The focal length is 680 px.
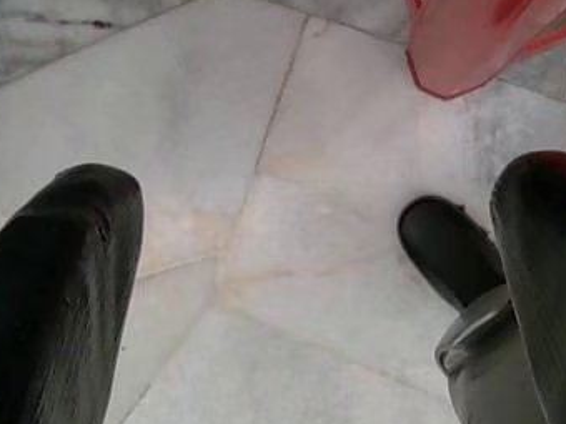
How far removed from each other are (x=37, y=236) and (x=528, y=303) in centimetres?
6.4

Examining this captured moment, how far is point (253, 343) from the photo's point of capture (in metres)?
0.683

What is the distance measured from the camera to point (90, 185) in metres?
0.089

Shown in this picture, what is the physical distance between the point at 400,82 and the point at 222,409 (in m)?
0.370

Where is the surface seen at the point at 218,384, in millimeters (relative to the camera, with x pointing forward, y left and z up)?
(695, 65, -173)

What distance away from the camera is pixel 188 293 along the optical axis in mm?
687

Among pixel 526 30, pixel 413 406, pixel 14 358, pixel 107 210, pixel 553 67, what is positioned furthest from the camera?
pixel 413 406

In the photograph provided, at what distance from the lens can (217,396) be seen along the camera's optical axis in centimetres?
69.7

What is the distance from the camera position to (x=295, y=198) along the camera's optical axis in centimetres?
65.9

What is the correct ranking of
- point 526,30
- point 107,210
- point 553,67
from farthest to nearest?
point 553,67, point 526,30, point 107,210

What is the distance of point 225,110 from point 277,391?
28.3cm

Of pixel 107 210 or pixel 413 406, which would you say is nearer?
pixel 107 210

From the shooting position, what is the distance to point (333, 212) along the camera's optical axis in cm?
65.5

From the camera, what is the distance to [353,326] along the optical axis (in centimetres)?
66.6

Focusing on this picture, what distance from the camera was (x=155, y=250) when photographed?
2.254 ft

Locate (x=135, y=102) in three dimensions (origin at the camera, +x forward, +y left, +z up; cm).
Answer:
(66.9, 14.9, 11.0)

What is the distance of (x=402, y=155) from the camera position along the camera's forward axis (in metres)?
0.639

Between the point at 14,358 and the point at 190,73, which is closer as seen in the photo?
the point at 14,358

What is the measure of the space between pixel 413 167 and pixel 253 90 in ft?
0.558

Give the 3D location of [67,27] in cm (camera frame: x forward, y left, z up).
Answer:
(66.8, 22.0, 18.7)

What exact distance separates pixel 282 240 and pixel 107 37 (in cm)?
26.9

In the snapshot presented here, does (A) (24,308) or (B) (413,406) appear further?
(B) (413,406)

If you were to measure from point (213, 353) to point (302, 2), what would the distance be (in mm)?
358
